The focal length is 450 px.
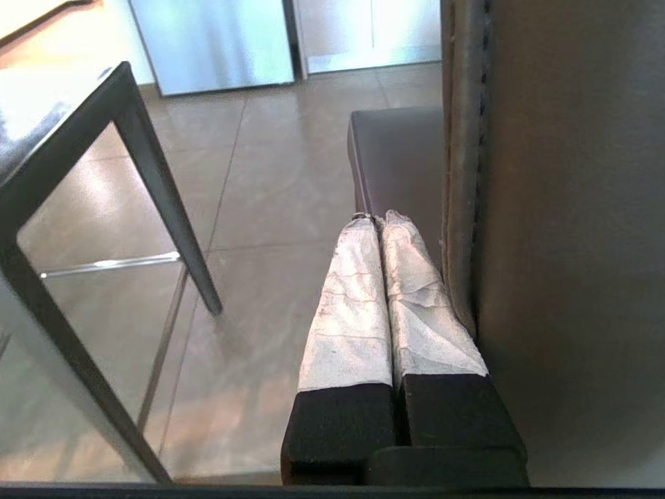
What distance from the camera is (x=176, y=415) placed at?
2.970 ft

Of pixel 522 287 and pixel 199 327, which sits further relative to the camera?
pixel 199 327

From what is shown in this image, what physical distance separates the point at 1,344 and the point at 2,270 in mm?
843

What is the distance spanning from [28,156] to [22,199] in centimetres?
5.1

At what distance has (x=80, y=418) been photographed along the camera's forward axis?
91.9 centimetres

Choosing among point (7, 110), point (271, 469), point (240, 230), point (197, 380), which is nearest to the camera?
point (7, 110)

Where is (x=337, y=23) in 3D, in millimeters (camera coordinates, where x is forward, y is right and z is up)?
(2102, 27, 1050)

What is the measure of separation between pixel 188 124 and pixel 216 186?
58.9 centimetres

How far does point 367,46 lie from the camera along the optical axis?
217.1 cm

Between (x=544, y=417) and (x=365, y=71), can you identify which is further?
(x=365, y=71)

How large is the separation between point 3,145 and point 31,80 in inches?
9.11

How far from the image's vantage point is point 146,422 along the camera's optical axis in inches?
35.36

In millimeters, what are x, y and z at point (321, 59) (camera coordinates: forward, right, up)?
(2207, -53, 925)

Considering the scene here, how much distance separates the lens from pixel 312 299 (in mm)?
1108

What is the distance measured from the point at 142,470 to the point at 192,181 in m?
1.116

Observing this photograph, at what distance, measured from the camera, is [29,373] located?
40.14 inches

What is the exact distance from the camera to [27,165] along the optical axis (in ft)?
1.582

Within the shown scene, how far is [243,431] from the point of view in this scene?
0.864m

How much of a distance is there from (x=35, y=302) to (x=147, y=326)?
649 millimetres

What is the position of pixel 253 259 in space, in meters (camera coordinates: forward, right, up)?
(1.251, -0.215, -0.028)

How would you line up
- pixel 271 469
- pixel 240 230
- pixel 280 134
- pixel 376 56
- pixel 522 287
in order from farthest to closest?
1. pixel 376 56
2. pixel 280 134
3. pixel 240 230
4. pixel 271 469
5. pixel 522 287

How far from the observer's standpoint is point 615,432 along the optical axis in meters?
0.100
